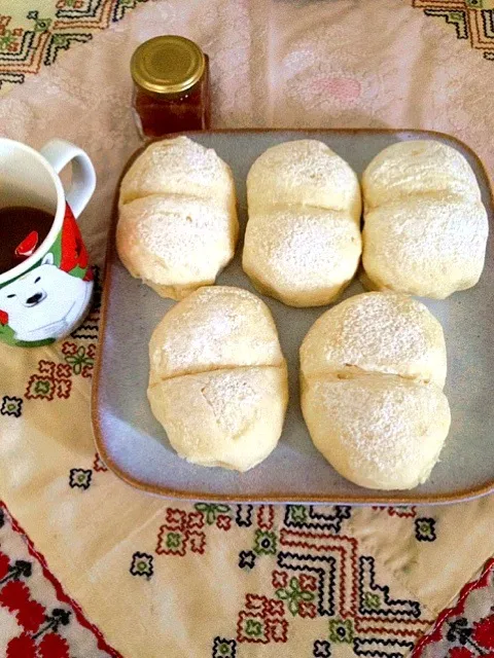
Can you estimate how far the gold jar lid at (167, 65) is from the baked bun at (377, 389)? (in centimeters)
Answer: 25.5 centimetres
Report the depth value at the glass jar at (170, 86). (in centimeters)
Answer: 62.4 centimetres
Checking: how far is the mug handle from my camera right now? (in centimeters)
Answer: 57.9 centimetres
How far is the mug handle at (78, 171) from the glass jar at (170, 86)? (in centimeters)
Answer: 9.1 centimetres
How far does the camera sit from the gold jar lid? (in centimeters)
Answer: 63.2 centimetres
